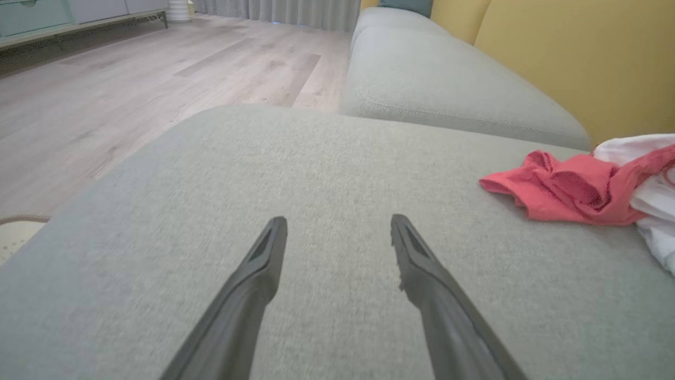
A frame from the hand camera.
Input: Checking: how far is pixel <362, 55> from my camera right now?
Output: 0.856 metres
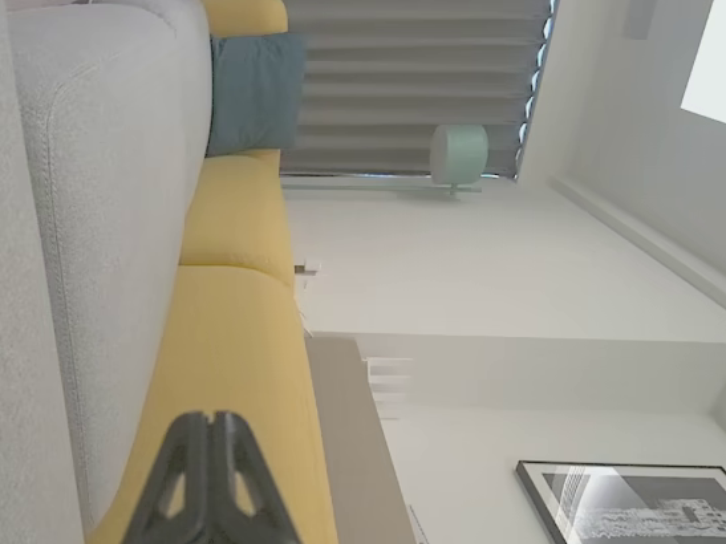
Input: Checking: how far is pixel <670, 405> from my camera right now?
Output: 2.492 metres
